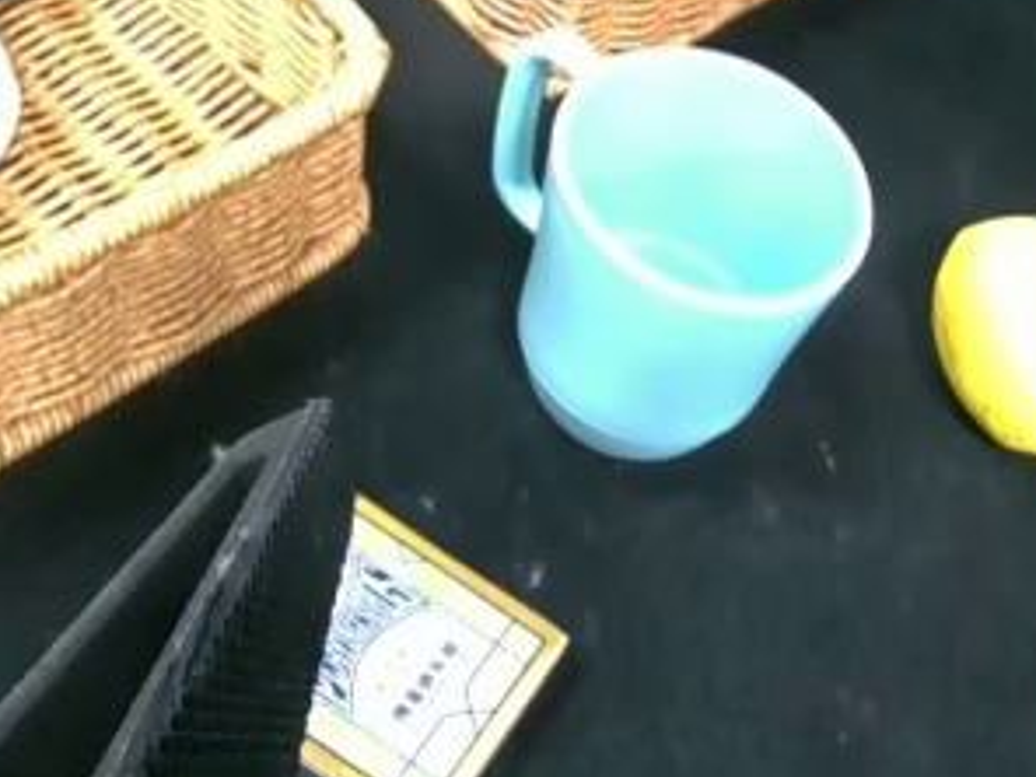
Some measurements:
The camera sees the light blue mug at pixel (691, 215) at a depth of 33 cm.
